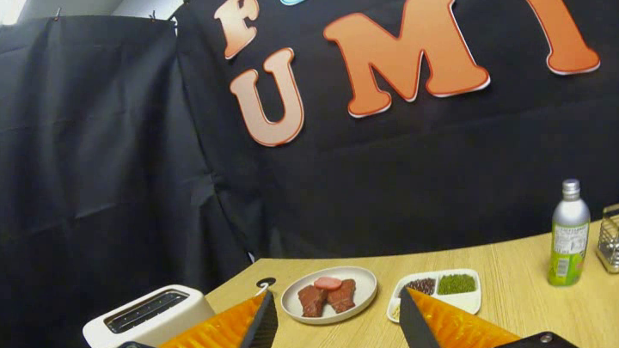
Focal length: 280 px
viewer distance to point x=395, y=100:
26.3in
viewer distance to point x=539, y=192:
19.6in
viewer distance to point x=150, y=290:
32.5in
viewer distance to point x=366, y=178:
30.6in
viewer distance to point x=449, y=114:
23.5in
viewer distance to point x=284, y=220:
41.0in
